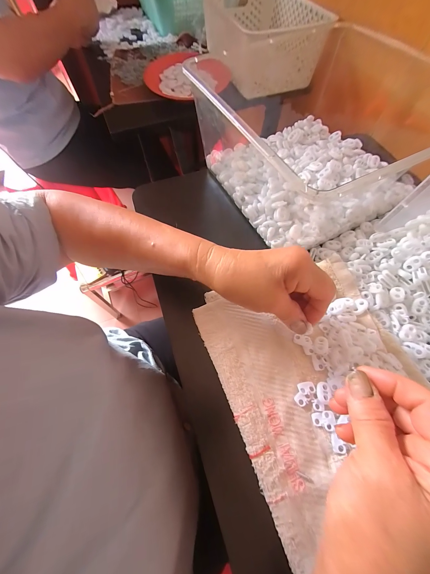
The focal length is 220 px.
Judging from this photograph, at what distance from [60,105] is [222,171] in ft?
2.09

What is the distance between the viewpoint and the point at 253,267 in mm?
195

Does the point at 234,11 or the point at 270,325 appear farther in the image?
the point at 234,11

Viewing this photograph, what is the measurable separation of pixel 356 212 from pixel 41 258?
1.318 ft

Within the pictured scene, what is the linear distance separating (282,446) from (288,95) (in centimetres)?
70.7

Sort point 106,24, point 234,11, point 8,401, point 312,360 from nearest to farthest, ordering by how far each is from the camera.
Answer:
1. point 8,401
2. point 312,360
3. point 234,11
4. point 106,24

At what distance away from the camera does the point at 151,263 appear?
0.25m

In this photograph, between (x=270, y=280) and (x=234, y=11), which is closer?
(x=270, y=280)

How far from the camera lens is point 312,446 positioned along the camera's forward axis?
0.22 meters

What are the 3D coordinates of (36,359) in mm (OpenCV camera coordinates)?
(-149, 60, 187)

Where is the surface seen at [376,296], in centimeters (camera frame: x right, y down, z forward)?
(20.3, 1.2, 28.0)

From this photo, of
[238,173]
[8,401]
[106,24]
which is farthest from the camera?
[106,24]

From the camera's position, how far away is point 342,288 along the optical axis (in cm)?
28.9

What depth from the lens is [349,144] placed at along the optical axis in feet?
1.31

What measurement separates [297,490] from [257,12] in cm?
105.0

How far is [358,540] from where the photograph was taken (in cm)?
11.7

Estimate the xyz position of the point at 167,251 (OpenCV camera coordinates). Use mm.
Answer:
(-47, -35, 222)

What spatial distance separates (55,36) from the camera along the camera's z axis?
0.46 metres

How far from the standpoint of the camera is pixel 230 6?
594 millimetres

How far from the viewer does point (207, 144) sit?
0.38m

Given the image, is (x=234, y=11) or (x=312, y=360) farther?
(x=234, y=11)

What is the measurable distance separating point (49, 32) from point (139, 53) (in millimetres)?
236

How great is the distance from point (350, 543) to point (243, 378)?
14.0 cm
